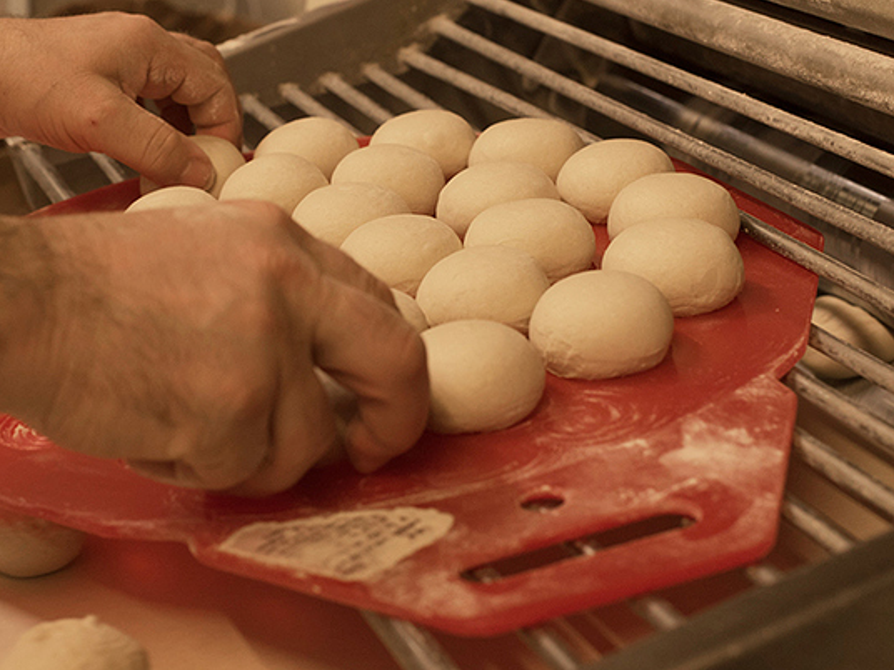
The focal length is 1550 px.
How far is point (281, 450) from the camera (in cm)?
58.7
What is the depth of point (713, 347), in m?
0.707
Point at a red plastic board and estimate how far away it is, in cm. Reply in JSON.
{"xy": [481, 480], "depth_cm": 62.6}
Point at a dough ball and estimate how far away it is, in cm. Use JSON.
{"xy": [601, 325], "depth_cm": 67.6}
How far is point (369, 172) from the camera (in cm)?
82.4
